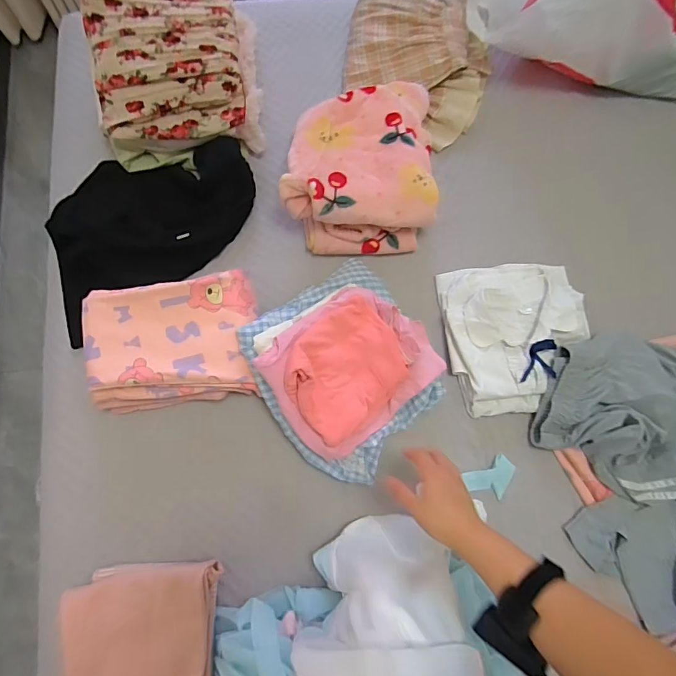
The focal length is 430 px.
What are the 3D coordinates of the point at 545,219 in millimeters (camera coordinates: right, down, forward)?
(534, -305, 1100)

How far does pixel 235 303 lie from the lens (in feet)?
2.231

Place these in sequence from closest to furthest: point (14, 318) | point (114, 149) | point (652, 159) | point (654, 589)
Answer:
point (654, 589)
point (114, 149)
point (652, 159)
point (14, 318)

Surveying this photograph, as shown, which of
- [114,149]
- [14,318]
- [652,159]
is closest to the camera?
[114,149]

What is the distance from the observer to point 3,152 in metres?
1.377

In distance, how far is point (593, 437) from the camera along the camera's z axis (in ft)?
2.205

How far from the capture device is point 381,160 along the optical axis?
2.325 ft

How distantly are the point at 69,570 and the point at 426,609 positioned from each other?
534mm

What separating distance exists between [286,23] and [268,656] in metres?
1.145

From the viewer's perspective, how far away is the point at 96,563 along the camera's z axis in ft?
2.113

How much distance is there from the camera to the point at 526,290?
0.756m

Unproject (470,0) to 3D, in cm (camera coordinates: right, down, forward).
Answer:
(25.6, -65.4, 82.1)

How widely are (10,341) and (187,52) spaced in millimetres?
1010

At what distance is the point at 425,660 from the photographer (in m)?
0.377

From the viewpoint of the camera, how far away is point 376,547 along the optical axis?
587 millimetres

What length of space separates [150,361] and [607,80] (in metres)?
0.997

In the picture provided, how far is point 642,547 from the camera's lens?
67.5 cm

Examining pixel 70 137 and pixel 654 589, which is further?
pixel 70 137

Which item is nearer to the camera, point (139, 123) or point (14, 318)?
point (139, 123)

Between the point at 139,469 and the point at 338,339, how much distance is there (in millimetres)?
391

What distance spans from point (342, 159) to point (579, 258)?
0.694 m

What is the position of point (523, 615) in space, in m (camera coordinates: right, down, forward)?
(0.171, 0.256, 0.398)
